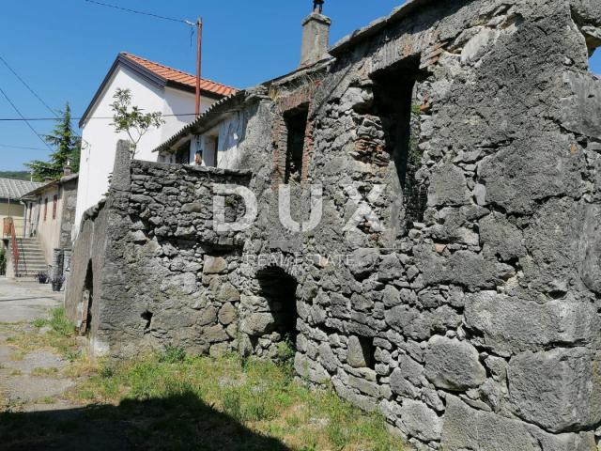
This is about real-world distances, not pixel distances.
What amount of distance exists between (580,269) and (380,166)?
106 inches

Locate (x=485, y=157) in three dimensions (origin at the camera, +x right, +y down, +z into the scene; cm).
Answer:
(147, -54, 379)

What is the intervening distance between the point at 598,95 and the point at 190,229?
564 centimetres

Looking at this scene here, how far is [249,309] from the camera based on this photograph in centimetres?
738

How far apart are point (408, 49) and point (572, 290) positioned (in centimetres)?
274

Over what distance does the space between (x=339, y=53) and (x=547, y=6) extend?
2.62 meters

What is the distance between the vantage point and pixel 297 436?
4.64m

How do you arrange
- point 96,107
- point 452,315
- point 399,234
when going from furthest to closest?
1. point 96,107
2. point 399,234
3. point 452,315

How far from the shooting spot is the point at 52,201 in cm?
2525

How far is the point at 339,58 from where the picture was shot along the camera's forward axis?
5.71 metres

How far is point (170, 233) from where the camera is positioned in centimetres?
727

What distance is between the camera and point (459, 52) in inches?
162

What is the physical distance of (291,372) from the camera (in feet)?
21.9

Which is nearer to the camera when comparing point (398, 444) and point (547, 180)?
point (547, 180)

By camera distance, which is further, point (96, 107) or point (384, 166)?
point (96, 107)

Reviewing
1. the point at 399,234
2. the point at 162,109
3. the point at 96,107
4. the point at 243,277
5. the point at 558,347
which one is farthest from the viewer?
the point at 96,107

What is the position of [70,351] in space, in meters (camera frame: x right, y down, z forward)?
(-3.75, 2.06, 7.77)

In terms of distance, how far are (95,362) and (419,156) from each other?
5.28m

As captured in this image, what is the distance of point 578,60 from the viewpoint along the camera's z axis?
131 inches

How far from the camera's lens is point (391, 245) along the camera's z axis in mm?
5297

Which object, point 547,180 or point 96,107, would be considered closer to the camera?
point 547,180

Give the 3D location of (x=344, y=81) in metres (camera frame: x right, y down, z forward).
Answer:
(0.51, -1.69, 5.57)

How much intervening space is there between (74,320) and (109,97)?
12202mm
